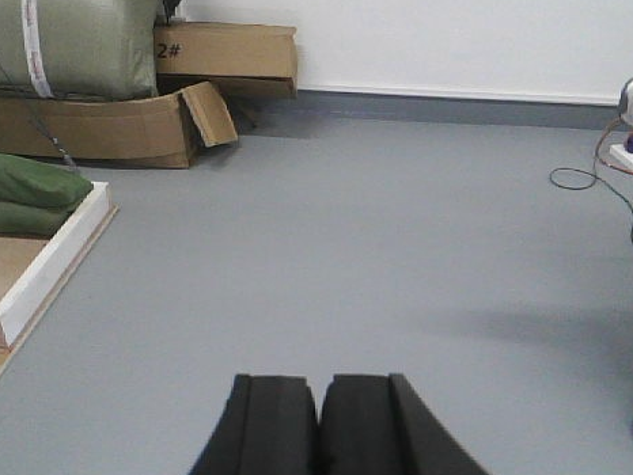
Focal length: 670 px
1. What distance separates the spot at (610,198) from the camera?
2.21 meters.
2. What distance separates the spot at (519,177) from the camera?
2.33 meters.
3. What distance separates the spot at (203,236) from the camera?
1.96 meters.
